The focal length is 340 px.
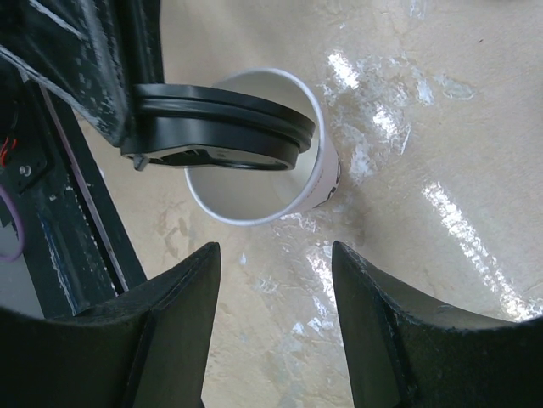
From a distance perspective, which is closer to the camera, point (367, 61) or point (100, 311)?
point (100, 311)

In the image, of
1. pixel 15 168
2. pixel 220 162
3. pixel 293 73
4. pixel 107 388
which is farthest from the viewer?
pixel 15 168

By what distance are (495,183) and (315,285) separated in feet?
0.51

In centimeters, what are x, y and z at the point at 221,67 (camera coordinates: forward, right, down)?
(32.4, -5.6, -13.8)

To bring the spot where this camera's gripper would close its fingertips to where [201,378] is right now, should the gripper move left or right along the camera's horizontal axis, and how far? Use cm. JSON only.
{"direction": "left", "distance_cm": 2.5}

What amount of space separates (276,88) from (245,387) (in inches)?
9.99

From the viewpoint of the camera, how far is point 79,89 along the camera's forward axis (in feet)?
0.36

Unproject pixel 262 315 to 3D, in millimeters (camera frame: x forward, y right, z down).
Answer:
(295, -14, 94)

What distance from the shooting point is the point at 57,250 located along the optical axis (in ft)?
1.28

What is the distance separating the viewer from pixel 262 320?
0.29 meters

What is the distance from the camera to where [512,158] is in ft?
0.75

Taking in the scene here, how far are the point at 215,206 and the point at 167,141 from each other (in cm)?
8.1

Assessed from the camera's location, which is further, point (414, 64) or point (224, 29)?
point (224, 29)

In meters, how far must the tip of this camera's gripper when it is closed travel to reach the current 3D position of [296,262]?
0.14

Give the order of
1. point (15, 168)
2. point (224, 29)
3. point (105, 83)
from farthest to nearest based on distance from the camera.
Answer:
point (15, 168) > point (224, 29) > point (105, 83)

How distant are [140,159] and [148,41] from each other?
4.3cm

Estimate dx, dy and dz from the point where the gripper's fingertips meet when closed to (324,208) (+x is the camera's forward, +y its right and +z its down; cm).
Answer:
(13.0, 4.0, -1.8)

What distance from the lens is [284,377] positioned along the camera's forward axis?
284mm

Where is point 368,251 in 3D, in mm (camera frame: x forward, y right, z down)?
(264, 71, 33)

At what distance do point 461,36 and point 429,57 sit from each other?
2.5 cm

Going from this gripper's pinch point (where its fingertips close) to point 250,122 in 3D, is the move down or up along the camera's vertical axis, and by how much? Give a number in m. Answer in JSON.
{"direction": "up", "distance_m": 0.048}

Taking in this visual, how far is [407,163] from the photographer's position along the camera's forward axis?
0.26m

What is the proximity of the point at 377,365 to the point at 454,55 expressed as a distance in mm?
250

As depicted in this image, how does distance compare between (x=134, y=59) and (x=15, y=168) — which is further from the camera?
(x=15, y=168)

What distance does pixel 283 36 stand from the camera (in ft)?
0.99

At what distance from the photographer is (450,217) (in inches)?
9.56

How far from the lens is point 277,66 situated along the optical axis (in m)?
0.30
